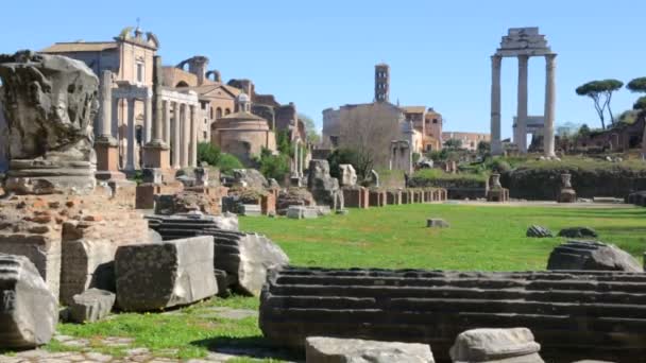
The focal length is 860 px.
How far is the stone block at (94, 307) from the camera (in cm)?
694.1
